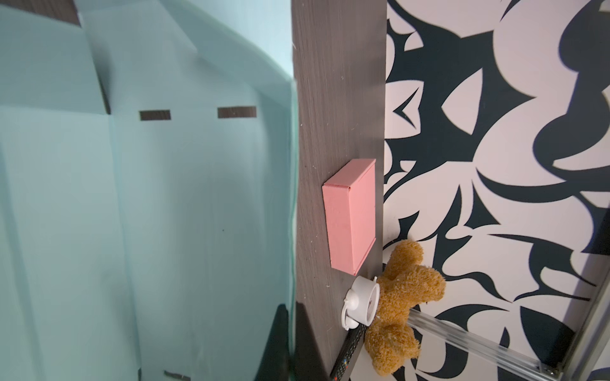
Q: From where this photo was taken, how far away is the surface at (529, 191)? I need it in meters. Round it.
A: The range from the camera to the surface at (529, 191) is 0.45 meters.
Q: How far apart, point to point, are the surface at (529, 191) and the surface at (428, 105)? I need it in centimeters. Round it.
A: The real-world distance between the surface at (529, 191) and the surface at (428, 105) is approximately 27 centimeters.
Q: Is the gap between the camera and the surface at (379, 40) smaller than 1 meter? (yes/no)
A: Yes
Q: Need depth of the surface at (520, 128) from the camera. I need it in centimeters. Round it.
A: The surface at (520, 128) has a depth from the camera of 42 centimeters.
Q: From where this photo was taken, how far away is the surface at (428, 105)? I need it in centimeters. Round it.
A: Looking through the camera, the surface at (428, 105) is about 49 centimeters away.
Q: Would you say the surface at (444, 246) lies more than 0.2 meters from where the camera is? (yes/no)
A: Yes
